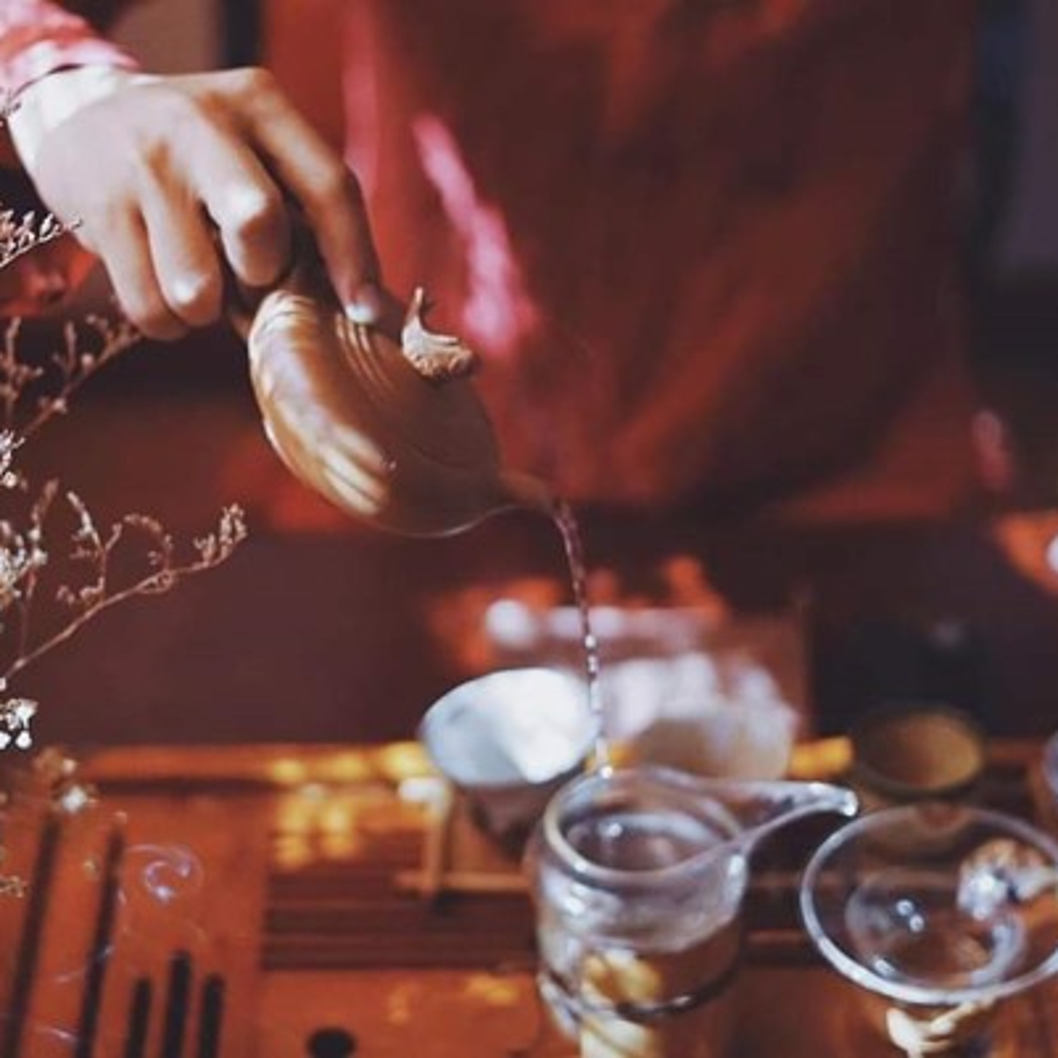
### Would a ruler show the small white bowl @ [513, 740] as wider than 11 centimeters?
no

### Seen from the camera, which is farther off, the clay teapot @ [378, 412] or the small white bowl @ [513, 740]?
small white bowl

